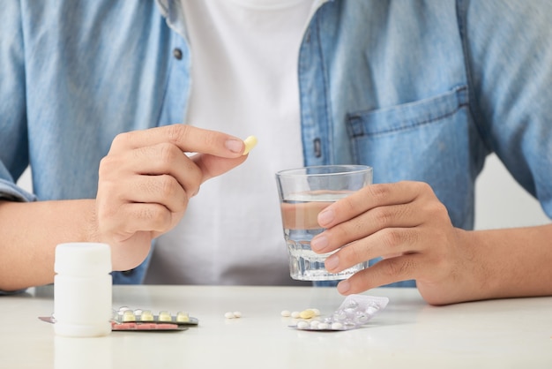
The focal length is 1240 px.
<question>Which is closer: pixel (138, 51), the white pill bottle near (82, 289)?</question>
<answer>The white pill bottle near (82, 289)</answer>
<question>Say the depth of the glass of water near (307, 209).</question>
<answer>105.0 cm</answer>
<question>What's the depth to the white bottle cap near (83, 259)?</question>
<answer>94.5 cm</answer>
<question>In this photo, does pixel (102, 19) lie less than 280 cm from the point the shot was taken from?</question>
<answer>Yes</answer>
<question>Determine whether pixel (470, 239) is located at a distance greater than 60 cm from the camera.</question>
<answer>Yes</answer>
